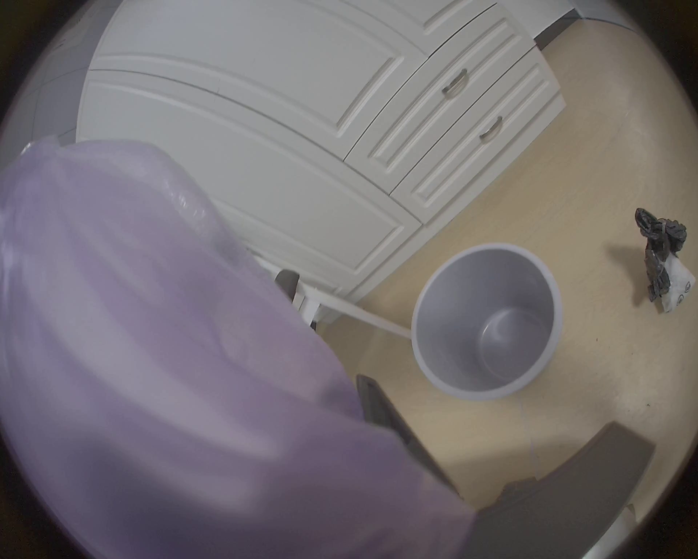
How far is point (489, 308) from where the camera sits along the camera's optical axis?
367mm

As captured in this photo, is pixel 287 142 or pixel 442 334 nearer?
pixel 442 334

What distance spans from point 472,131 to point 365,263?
0.613 metres

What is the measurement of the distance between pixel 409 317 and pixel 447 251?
0.273 m

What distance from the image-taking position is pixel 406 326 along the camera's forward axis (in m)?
0.640

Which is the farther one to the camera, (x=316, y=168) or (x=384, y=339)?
(x=384, y=339)

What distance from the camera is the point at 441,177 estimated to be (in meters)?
0.531

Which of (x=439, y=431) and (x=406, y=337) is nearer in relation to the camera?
(x=439, y=431)

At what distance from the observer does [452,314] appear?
0.354 metres

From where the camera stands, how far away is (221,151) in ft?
1.471

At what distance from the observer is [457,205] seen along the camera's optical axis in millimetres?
604

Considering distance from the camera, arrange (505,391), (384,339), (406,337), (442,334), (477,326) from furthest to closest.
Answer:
(384,339), (406,337), (477,326), (442,334), (505,391)

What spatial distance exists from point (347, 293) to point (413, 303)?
36.1cm

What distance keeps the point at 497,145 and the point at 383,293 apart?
72.2 centimetres

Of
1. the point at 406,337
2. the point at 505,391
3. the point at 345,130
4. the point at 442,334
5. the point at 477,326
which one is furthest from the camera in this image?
the point at 406,337

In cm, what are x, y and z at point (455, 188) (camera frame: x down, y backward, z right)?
(-31.2, -55.2, 36.5)

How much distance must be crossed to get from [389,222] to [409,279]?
0.782 ft

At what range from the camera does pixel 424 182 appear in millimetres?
547

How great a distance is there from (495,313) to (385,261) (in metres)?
0.488

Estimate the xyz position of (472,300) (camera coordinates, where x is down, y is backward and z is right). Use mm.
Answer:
(42, -352, 261)

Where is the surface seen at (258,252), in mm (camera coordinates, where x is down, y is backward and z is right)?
(-115, -730, -372)

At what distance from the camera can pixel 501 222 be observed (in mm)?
464

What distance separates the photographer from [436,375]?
24.2cm
